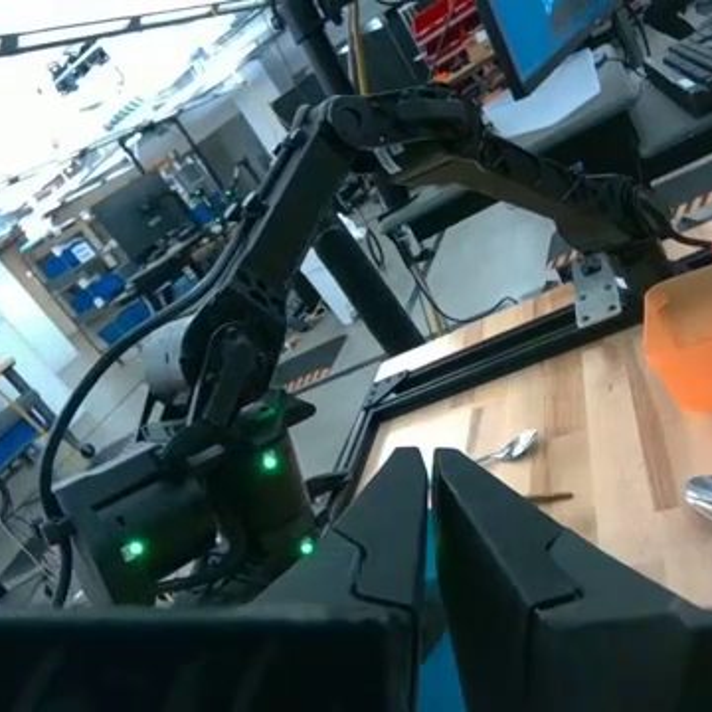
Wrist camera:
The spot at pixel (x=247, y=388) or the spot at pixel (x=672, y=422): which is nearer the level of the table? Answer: It's the spot at pixel (x=672, y=422).
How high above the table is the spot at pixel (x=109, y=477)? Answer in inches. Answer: Its height is 10.7 in.
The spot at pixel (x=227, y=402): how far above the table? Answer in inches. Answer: It's 10.4 in up.
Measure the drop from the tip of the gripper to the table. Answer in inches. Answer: I'd estimate 11.9 in.
